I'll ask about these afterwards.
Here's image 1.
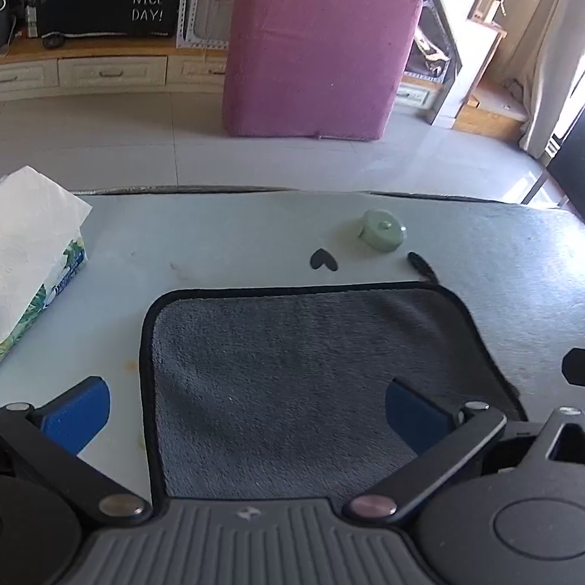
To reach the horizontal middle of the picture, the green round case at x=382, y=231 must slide left.
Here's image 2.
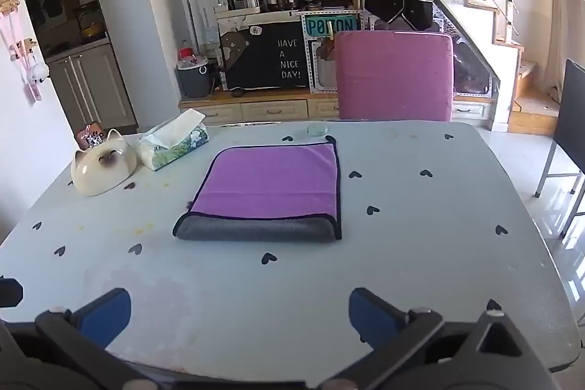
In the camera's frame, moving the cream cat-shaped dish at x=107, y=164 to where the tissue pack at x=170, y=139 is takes 145 millimetres to the right, 65 millimetres up and 57 millimetres forward.
